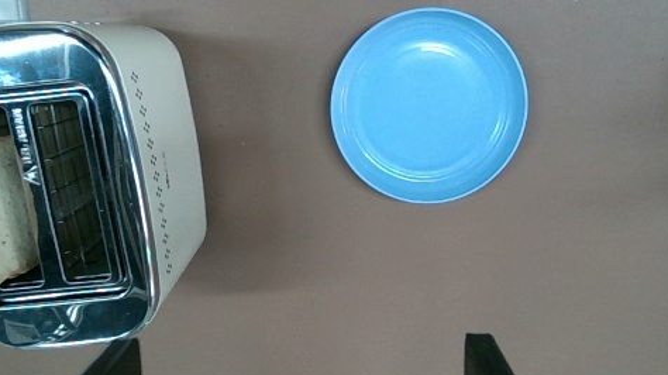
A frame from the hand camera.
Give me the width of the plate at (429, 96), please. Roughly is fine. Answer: 199 mm or so.
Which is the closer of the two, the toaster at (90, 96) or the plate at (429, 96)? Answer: The toaster, I think.
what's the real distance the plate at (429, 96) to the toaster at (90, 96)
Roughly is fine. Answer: Around 319 mm, point to point.
